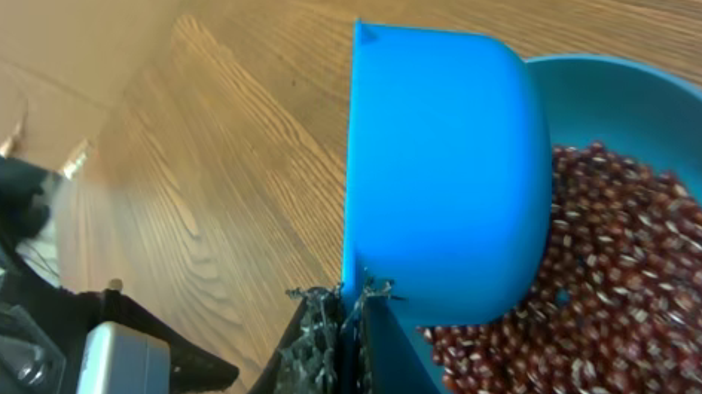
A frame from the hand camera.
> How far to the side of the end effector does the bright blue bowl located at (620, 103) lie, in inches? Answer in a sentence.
The lateral move that lines the hand up with the bright blue bowl located at (620, 103) is 4 in to the right.
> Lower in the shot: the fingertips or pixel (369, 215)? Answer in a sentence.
In the shot, the fingertips appear lower than pixel (369, 215).
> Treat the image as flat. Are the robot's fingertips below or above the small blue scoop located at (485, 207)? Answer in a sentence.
In the image, the robot's fingertips are below the small blue scoop located at (485, 207).
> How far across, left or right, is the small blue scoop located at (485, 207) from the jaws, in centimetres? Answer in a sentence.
I need to move sideways to line up with the small blue scoop located at (485, 207), and the move is 3 cm to the right.
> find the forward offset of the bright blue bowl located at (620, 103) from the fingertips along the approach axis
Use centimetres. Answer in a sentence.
Measured along the approach axis, the fingertips are short of the bright blue bowl located at (620, 103) by 11 cm.
